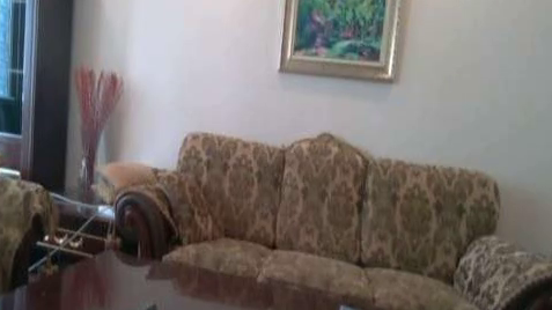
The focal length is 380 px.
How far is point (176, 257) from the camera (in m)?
1.99
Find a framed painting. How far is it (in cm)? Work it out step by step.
Position in the image: (341, 14)
Endpoints: (285, 8), (399, 18)
Apparent size = √((399 - 285)² + (18 - 8)²) = 114 px
True size ≈ 76.9 cm
Depth = focal length × true size / apparent size = 380 × 76.9 / 114 = 256.3 cm
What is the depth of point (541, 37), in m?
2.32
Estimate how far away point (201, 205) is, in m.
2.32
